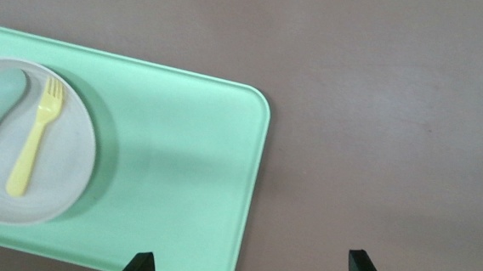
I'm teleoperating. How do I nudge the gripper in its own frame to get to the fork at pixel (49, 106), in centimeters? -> The TCP reaches the fork at pixel (49, 106) after a tool-frame translation of 25.3 centimetres to the left, 7.0 centimetres up and 23.5 centimetres forward.
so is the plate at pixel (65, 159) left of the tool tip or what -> Yes
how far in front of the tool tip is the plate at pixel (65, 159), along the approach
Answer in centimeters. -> 24.0 centimetres along the approach axis.
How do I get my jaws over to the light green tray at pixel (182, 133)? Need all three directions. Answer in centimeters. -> Move the gripper 9.7 centimetres to the left, 3.7 centimetres up and 23.8 centimetres forward.
